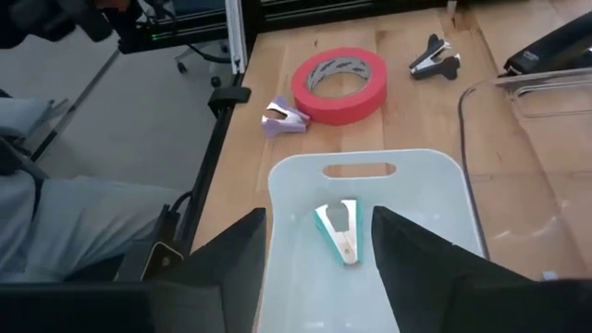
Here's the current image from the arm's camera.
fingertips to the teal staple remover at (340,229), forward component along the gripper's axis only, in cm? Number only.
12.9
Measure the sideways offset of the teal staple remover at (340,229) from the jaws. Use cm. Number only. Use signs: + is right.
+3.0
My camera shows the teal staple remover at (340,229); should I move up or down in this frame to point straight at it?
down
